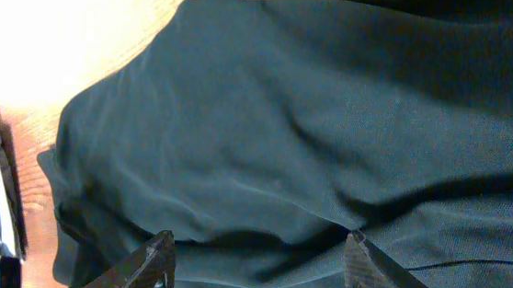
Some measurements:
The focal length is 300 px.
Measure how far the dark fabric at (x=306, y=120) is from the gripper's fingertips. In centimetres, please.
11.6 cm
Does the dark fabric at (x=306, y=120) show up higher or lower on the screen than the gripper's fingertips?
higher
